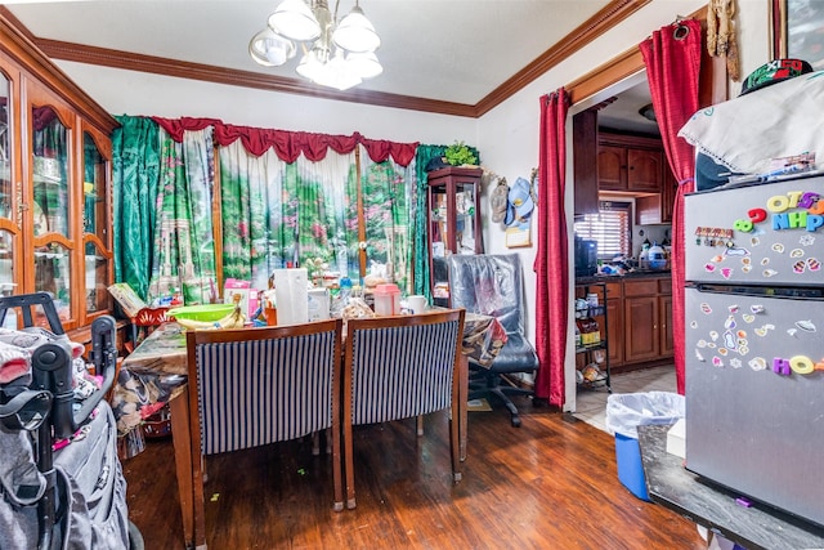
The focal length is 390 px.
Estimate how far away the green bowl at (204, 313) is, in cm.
176.6
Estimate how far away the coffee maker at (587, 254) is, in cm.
313.5
